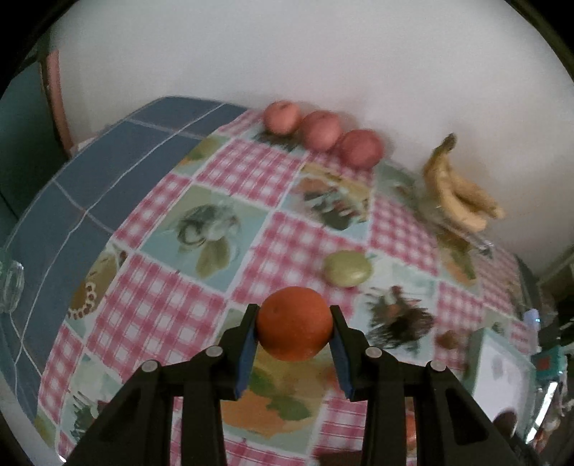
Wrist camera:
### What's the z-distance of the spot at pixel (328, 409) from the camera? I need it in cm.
Approximately 16.7 centimetres.

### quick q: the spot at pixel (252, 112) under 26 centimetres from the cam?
no

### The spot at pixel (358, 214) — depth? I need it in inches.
About 11.7 inches.

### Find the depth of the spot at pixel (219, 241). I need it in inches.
It's about 9.2 inches away.

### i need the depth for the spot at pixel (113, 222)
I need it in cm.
Roughly 21.4 centimetres from the viewpoint.

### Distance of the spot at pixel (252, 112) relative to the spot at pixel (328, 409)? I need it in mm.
Roughly 529 millimetres.

